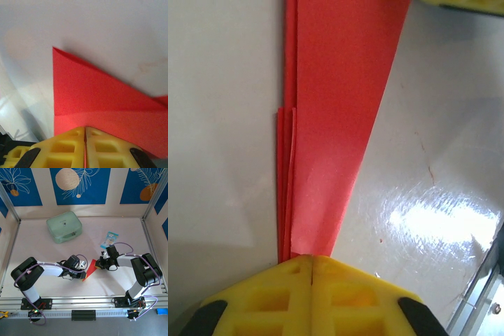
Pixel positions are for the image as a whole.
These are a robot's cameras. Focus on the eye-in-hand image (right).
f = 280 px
tool tip to the paper at x=318, y=217, in tool frame
Right by 0.2 cm, then up by 1.7 cm, then forward by 0.7 cm.

